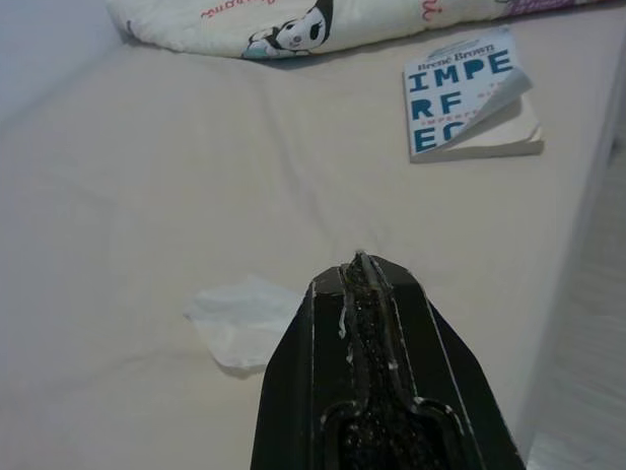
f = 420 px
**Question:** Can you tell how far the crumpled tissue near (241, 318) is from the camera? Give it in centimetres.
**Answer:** It's roughly 38.2 cm from the lens.

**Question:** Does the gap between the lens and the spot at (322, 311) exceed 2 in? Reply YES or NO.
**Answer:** YES

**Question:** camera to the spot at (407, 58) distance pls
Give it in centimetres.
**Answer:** Maybe 62.0 cm.

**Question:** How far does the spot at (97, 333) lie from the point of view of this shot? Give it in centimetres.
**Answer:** The spot at (97, 333) sits about 40.0 cm away.

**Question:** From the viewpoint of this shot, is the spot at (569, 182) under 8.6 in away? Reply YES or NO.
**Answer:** NO

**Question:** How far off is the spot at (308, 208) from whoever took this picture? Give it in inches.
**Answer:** The depth is 18.3 in.

